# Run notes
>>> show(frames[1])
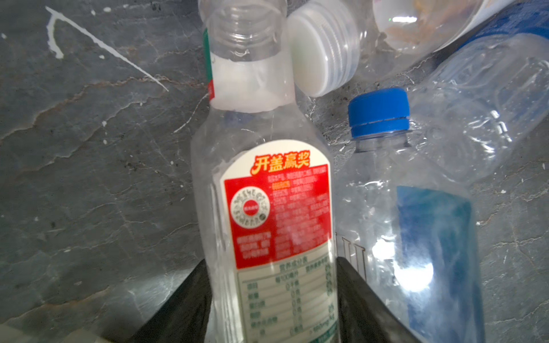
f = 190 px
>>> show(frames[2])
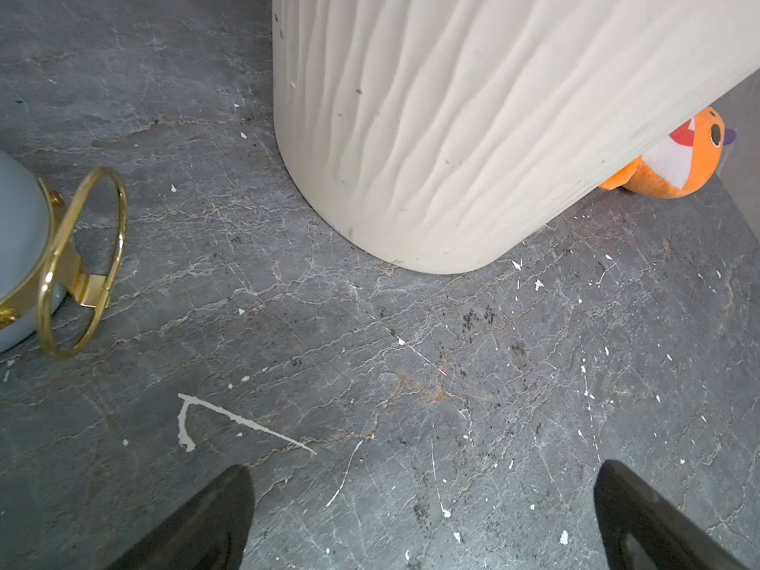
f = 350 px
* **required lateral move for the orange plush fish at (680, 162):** right
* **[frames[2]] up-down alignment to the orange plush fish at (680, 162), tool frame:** up 33 millimeters
